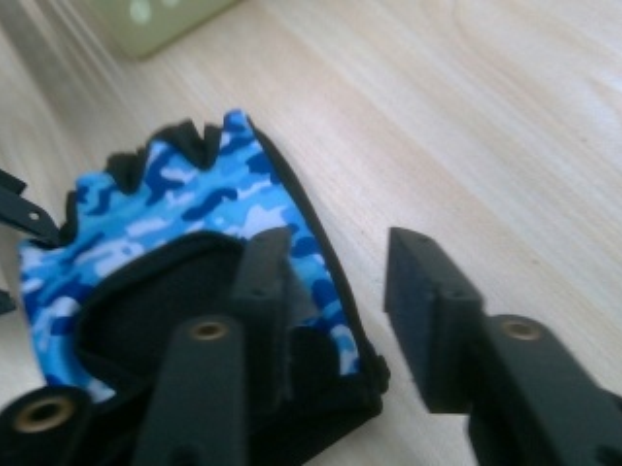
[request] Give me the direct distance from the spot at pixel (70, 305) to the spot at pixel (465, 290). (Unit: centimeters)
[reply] 8.6 centimetres
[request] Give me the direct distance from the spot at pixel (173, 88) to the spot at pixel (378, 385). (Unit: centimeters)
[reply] 14.9 centimetres
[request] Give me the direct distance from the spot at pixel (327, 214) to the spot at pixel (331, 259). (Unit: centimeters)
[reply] 1.9 centimetres
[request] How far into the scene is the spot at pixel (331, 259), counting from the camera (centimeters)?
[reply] 14.2 centimetres
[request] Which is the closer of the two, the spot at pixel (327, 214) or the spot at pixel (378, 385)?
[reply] the spot at pixel (378, 385)
